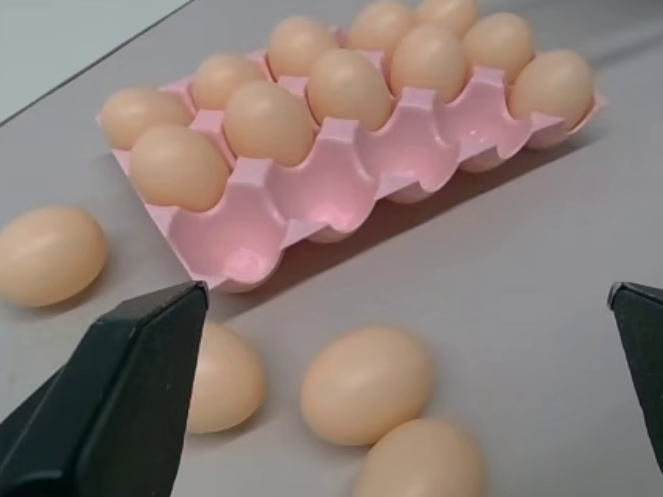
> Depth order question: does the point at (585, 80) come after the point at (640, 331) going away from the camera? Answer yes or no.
Yes
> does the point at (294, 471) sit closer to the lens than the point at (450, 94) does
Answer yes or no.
Yes
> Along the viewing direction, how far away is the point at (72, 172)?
The estimated depth of the point at (72, 172) from the camera is 31.8 cm.
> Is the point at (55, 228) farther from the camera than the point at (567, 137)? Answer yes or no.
No
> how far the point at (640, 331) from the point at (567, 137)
The point at (640, 331) and the point at (567, 137) are 23.2 cm apart.
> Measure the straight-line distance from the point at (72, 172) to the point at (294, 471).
The distance from the point at (72, 172) to the point at (294, 471) is 20.1 cm.
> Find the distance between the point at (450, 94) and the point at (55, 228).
The straight-line distance between the point at (450, 94) and the point at (55, 228) is 19.3 cm.
